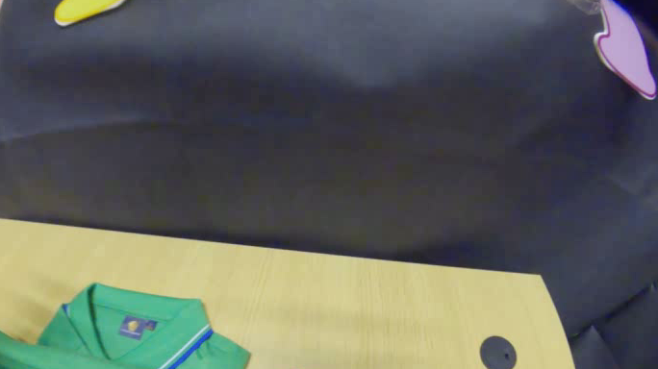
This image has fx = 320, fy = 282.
Input: How far does the camera sit from the point at [259, 117]?
Output: 28.3 cm.
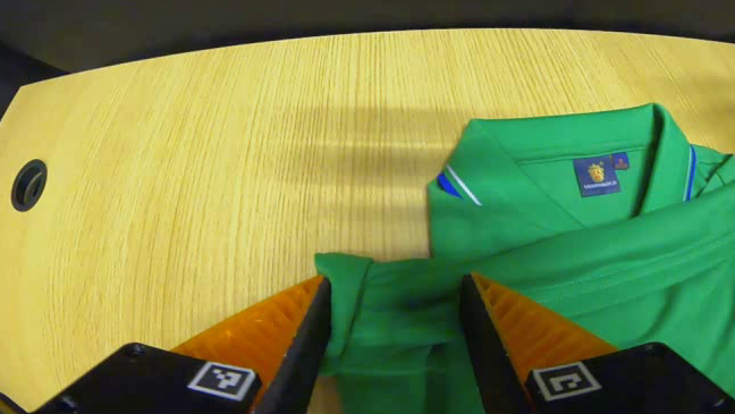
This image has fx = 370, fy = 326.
Input: How far does the camera sit from the point at [556, 36]?
Output: 22.3 cm.
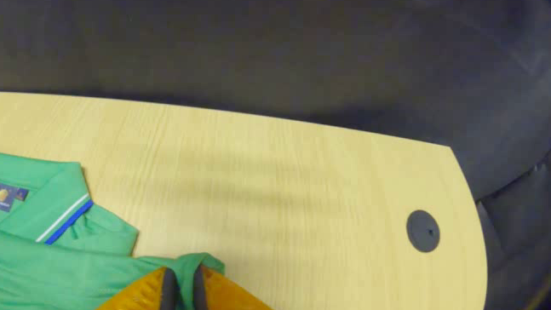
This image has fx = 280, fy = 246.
Input: How far does the camera sit from the point at [353, 171]?
Output: 28.1 cm.
